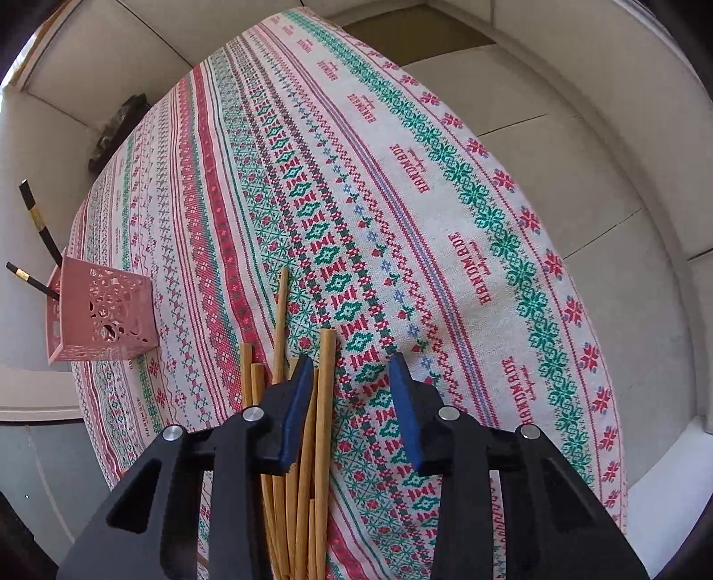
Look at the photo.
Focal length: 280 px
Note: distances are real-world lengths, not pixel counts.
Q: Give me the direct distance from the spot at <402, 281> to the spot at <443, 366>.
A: 4.9 cm
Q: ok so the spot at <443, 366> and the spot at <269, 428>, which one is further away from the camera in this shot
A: the spot at <443, 366>
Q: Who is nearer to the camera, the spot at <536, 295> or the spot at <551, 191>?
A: the spot at <536, 295>
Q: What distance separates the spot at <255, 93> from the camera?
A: 20.5 cm
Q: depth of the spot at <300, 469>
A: 14.2 cm
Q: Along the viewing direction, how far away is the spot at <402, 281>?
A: 14.1 cm
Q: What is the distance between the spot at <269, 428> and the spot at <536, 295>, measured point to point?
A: 13.5 cm
